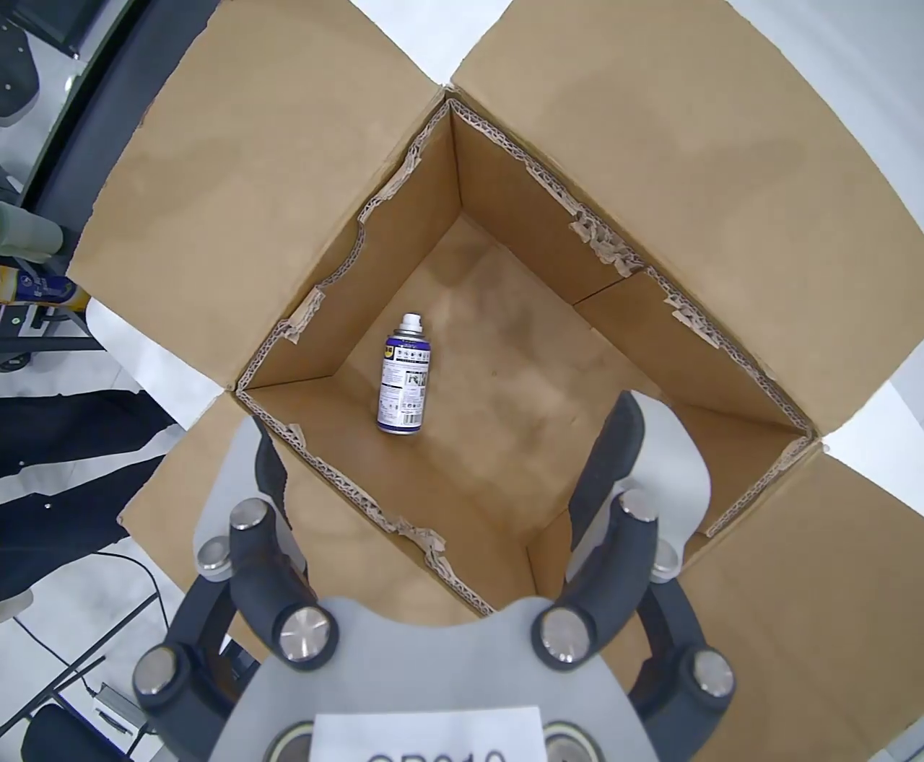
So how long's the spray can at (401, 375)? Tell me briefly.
Approximately 11.6 cm.
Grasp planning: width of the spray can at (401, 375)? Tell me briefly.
About 4.5 cm, judging by the image.
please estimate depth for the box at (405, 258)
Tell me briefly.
Depth: 31.8 cm.
